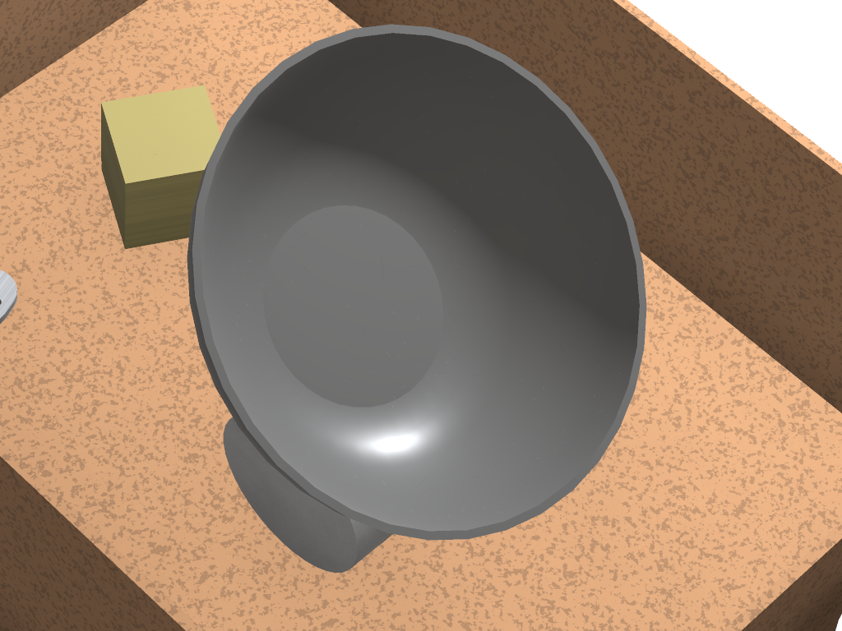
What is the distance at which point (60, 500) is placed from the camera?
915 millimetres

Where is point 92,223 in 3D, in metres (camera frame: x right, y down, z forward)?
(-0.128, -0.036, 1.128)

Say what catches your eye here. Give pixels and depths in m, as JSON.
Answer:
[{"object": "block", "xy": [156, 161], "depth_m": 1.097}]

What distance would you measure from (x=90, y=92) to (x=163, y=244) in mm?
82

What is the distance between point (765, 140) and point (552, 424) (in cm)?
13.5

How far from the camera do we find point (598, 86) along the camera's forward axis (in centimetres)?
110.1

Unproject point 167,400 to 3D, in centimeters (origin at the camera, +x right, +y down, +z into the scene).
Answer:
(-9.5, 3.2, 108.2)

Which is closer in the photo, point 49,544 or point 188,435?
point 49,544

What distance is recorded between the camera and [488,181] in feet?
3.347

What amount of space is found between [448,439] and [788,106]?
0.275m

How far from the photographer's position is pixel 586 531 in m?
1.064

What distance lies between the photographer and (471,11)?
1134mm

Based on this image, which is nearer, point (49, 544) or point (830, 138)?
point (49, 544)

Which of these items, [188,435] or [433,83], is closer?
[433,83]

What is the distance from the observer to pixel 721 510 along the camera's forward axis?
1.075m

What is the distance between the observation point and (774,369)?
1115mm

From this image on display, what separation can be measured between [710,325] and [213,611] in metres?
0.233

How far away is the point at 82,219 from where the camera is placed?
1.129m
